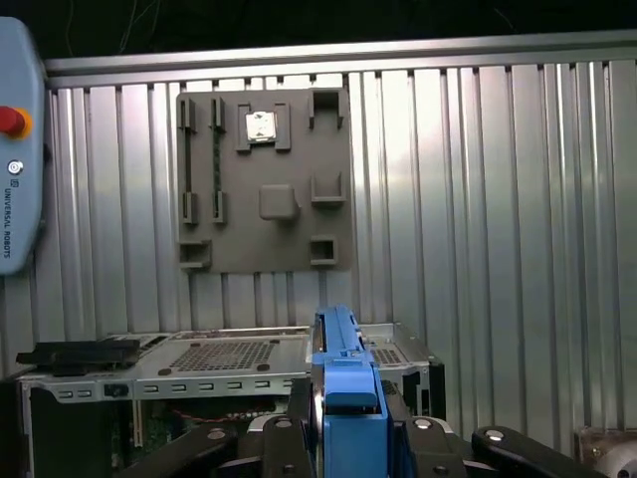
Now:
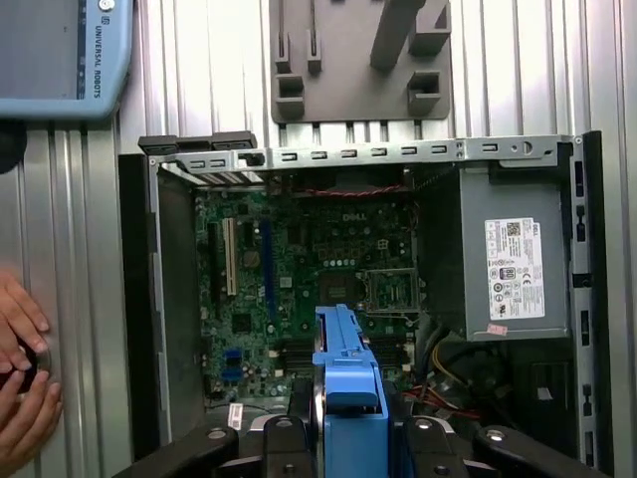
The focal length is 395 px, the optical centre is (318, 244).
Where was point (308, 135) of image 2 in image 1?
[217, 286]
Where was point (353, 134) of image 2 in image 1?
[260, 286]
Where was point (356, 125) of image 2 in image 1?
[263, 277]
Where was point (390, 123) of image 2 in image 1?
[295, 275]
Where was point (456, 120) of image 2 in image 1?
[360, 271]
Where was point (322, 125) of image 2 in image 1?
[230, 277]
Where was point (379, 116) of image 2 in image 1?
[285, 268]
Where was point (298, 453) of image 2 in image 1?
on the gripper
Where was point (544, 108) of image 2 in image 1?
[445, 258]
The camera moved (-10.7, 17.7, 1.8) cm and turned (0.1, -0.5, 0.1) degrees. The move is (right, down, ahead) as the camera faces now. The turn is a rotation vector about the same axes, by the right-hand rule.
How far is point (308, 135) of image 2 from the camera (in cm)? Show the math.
Same point in image 1: (217, 286)
Lens distortion: small
With the camera's turn undone = (217, 286) rotated by (-0.1, 0.5, -0.1) degrees = (221, 287)
Shift in y = 287 − 135 = 152 px
Pixels from centre = 287 − 244 = 43 px
Depth = (focal length × move down − pixels from centre × move ahead) / shift = (395 × 17.7 − 43 × 1.8) / 152 = (6991.5 − 77.4) / 152 = 6914.1 / 152 = 45.5 cm
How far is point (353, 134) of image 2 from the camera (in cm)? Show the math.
Same point in image 1: (260, 286)
Lens distortion: small
With the camera's turn undone = (260, 286) rotated by (-0.1, 0.5, -0.1) degrees = (264, 287)
Shift in y = 287 − 134 = 153 px
Pixels from centre = 287 − 244 = 43 px
Depth = (focal length × move down − pixels from centre × move ahead) / shift = (395 × 17.7 − 43 × 1.8) / 153 = (6991.5 − 77.4) / 153 = 6914.1 / 153 = 45.2 cm
